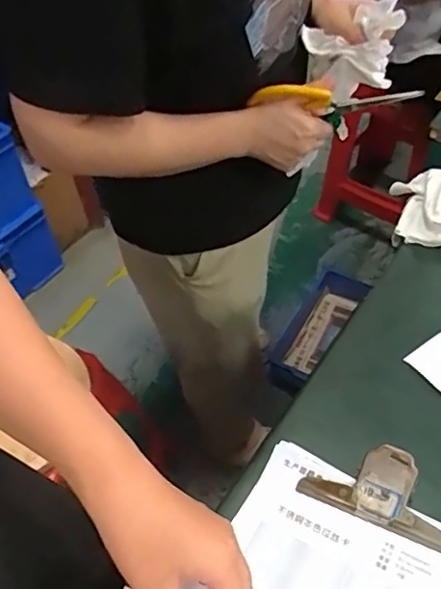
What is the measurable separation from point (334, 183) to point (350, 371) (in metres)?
1.199

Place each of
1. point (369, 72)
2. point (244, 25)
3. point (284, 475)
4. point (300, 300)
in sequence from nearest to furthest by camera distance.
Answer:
1. point (284, 475)
2. point (244, 25)
3. point (369, 72)
4. point (300, 300)

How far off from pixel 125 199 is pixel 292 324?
3.040 ft

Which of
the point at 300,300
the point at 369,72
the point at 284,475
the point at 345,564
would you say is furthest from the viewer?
the point at 300,300

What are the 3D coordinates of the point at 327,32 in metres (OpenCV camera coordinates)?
(0.126, -0.297, 0.685)

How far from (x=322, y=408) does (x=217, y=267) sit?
0.919 feet

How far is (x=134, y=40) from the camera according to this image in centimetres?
55.5

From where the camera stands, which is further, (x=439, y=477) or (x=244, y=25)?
(x=244, y=25)

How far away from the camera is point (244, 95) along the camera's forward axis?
62.9 cm

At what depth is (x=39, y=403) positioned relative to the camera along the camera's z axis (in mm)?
314

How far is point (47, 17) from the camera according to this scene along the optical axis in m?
0.562

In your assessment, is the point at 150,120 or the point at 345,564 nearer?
the point at 345,564

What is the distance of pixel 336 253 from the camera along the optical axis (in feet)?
5.500

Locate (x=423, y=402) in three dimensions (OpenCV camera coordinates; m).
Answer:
(0.206, 0.110, 0.553)

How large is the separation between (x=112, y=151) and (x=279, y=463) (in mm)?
357

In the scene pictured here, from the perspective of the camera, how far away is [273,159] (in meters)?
0.669

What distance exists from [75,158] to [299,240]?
1187 millimetres

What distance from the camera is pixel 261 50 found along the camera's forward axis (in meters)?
0.610

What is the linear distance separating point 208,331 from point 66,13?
0.429 metres

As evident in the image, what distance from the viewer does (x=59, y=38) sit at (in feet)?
1.868

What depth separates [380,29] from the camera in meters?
0.617

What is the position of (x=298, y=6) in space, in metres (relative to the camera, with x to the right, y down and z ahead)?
(0.091, -0.319, 0.678)

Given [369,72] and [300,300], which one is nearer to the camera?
[369,72]
